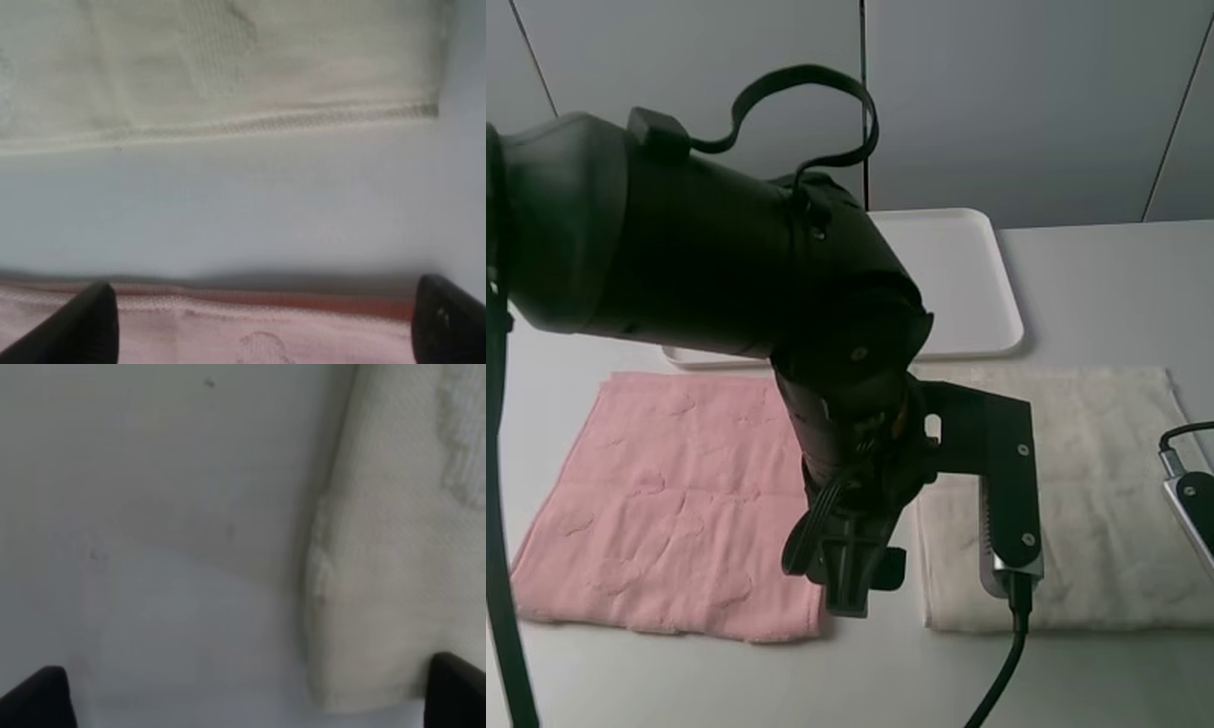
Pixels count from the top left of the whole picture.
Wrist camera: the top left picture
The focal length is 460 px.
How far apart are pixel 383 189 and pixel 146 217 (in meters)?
0.098

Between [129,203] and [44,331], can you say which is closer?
[44,331]

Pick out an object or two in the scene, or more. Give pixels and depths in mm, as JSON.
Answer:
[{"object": "cream-white towel", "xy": [228, 68], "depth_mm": 168}, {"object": "pink towel", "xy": [251, 334], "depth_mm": 198}]

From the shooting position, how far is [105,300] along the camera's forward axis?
3.94 inches

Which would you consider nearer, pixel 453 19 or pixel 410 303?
pixel 453 19

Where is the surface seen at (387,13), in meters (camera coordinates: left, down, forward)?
(-0.047, -0.054, 0.152)

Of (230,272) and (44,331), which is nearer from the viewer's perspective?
(44,331)

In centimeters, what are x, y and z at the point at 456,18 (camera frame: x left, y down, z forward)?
(-6.9, -5.2, 15.0)

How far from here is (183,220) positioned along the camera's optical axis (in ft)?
0.642

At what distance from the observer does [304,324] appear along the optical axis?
19.2 centimetres

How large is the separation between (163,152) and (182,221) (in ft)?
0.101

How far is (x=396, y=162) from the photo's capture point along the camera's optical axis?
170 mm

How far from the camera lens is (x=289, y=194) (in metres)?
0.182

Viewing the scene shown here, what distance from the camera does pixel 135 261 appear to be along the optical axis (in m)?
0.207

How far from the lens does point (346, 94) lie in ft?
0.539

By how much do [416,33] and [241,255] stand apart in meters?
0.107

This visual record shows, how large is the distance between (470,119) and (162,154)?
114 millimetres

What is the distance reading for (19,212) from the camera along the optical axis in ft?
0.688
